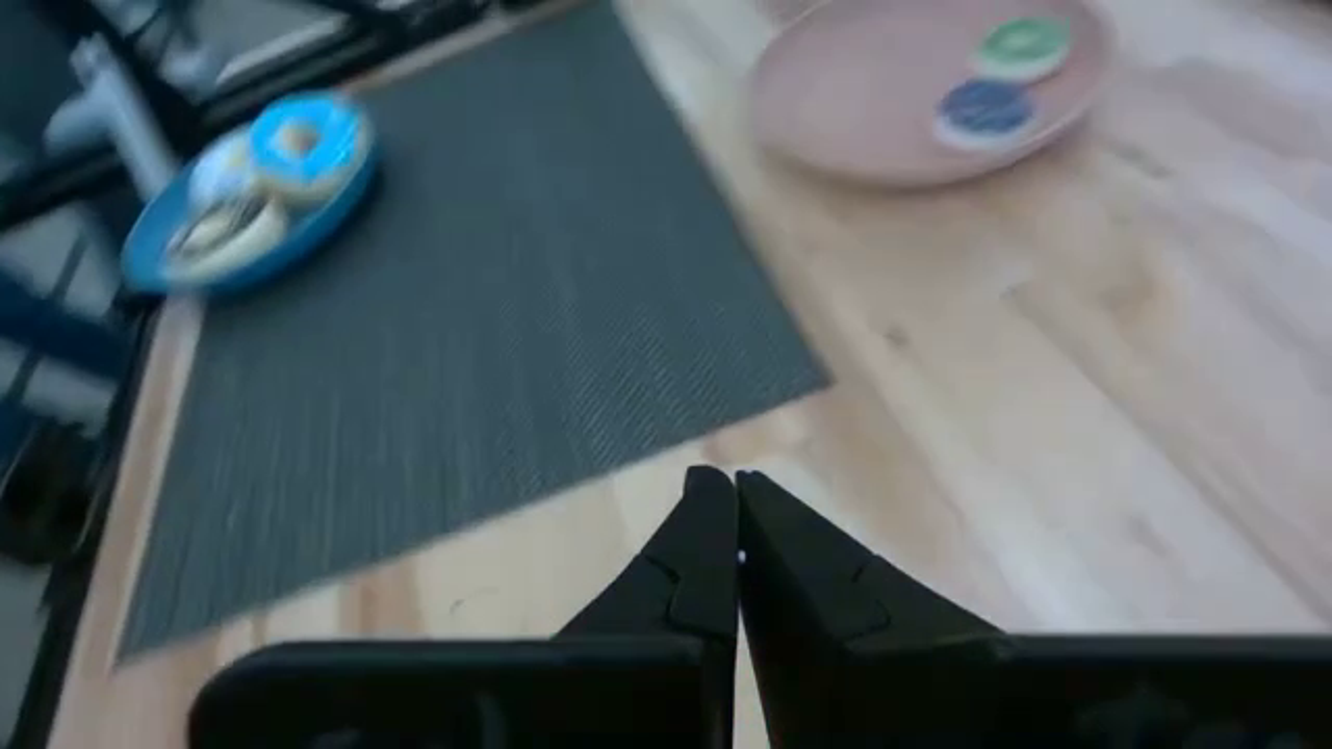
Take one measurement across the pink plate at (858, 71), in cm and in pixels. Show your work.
Real span ~ 18.4 cm
Opposite edges: (752, 93), (1095, 93)
Apparent span = 1095 - 752 = 343 px
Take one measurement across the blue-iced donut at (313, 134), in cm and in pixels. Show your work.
Real span ~ 8.6 cm
Opposite edges: (266, 185), (348, 102)
Apparent span = sqrt((348 - 266)**2 + (185 - 102)**2) = 117 px
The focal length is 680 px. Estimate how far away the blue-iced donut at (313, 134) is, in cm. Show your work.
Distance from the camera = focal length * real span / apparent span = 680 * 8.6 / 117 = 50.0 cm
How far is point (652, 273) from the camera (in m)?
0.372
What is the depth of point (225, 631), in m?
0.307
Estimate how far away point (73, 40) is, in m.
0.549
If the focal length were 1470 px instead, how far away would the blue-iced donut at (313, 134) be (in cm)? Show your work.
Distance from the camera = focal length * real span / apparent span = 1470 * 8.6 / 117 = 108.1 cm
